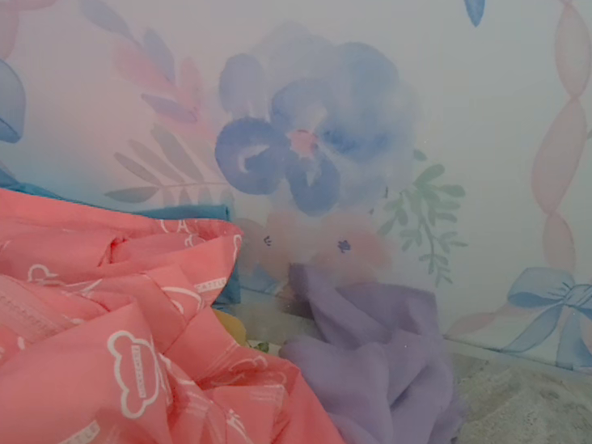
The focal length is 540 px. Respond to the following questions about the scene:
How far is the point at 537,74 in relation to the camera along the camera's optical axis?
0.39m

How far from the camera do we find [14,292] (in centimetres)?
24.6

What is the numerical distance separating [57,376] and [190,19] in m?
0.25

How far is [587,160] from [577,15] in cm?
10.8

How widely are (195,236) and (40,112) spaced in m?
0.14

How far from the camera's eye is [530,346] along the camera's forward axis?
55.4 cm

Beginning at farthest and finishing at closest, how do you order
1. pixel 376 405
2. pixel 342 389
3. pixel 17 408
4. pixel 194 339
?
1. pixel 342 389
2. pixel 376 405
3. pixel 194 339
4. pixel 17 408

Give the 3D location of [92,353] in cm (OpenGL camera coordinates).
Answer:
(-7.7, -4.8, -20.5)

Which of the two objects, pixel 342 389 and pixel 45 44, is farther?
pixel 45 44

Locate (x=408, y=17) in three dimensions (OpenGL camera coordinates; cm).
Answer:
(7.4, 11.9, -37.8)

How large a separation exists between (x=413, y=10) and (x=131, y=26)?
18.3 cm

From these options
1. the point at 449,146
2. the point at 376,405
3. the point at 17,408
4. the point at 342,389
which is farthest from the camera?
the point at 449,146

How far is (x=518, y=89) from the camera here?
1.314ft

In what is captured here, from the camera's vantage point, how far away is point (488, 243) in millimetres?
481

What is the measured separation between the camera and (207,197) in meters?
0.46

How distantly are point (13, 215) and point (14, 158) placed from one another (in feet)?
0.25

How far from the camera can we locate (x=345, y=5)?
375mm

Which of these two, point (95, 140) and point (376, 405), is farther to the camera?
point (95, 140)

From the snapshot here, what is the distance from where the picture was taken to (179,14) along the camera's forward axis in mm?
384

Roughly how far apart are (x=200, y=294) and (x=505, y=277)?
0.32 m

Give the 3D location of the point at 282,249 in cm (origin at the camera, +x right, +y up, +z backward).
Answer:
(-1.1, -2.7, -49.0)

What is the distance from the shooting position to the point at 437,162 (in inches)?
17.18

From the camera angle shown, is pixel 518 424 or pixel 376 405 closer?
pixel 376 405
